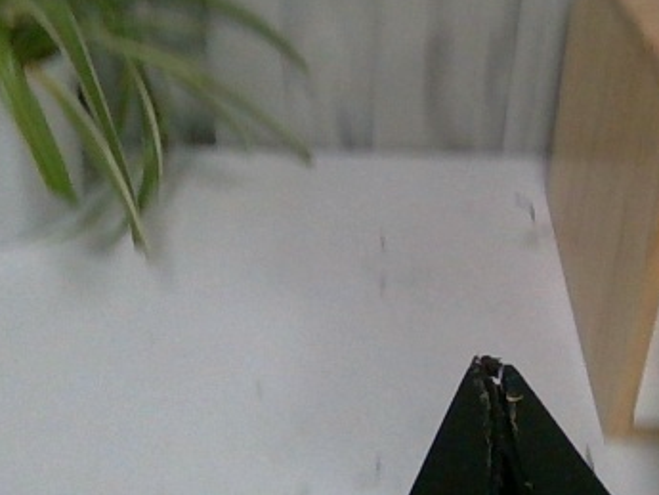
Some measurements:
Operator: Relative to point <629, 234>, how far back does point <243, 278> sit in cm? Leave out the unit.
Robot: 18.6
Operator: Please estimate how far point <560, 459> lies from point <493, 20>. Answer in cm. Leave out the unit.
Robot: 57.8
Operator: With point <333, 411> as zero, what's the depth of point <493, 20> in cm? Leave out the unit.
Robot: 15.4
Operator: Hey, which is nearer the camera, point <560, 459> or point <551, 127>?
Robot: point <560, 459>
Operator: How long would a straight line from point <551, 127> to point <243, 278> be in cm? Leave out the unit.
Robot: 30.5
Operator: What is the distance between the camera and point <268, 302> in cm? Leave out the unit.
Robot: 53.5
